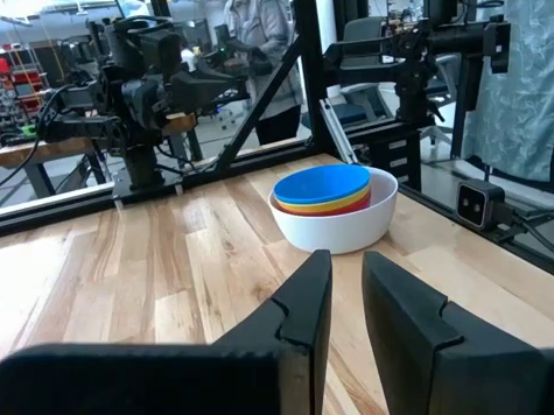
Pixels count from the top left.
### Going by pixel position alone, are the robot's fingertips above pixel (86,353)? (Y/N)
Y

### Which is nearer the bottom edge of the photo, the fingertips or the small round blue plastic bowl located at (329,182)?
The fingertips

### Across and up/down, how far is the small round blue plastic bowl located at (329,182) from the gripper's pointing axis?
Right by 0.7 centimetres, then down by 8.7 centimetres

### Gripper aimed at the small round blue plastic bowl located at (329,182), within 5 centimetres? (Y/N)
N

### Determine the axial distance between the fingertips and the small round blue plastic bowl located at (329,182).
About 40.4 centimetres

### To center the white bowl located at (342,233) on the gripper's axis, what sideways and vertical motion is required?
Right by 1.8 centimetres, then down by 11.2 centimetres

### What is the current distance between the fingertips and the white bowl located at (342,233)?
About 30.8 centimetres

